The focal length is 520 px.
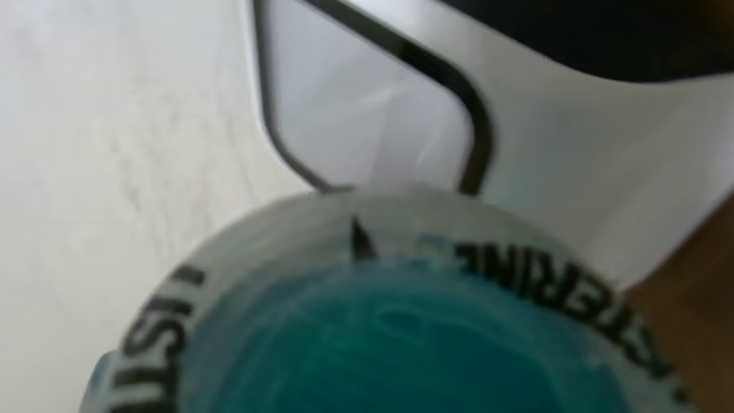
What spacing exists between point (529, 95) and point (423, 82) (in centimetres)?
2.5

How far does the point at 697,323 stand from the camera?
0.16m

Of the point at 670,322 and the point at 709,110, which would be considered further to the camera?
the point at 670,322

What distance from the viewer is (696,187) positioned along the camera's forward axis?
132mm

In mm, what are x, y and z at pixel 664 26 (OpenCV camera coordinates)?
(66, -40, 123)

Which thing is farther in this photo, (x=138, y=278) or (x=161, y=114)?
(x=138, y=278)

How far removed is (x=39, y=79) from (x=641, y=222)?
19.3 centimetres

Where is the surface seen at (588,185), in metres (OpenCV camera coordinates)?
(0.049, -0.004, 0.120)

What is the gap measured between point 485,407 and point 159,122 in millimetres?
179

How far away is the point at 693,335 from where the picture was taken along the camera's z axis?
16.2cm

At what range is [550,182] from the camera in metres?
0.12

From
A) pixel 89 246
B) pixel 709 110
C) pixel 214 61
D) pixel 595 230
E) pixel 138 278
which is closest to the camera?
pixel 709 110

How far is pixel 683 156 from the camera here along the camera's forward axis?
0.12 m

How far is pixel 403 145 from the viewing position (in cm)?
13.9

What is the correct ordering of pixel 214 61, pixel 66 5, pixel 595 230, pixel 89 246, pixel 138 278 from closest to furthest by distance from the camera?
pixel 595 230 < pixel 66 5 < pixel 214 61 < pixel 89 246 < pixel 138 278

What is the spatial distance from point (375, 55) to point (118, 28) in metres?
0.10

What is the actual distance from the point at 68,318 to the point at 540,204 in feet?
0.88

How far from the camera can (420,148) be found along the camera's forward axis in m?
0.14

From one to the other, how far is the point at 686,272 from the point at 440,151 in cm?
8.6

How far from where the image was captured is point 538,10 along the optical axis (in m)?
0.12

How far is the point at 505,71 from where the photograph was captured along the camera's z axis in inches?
4.24

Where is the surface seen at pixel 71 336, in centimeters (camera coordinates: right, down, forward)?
(-17.5, 7.7, 29.3)

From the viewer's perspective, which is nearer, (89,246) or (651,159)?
(651,159)
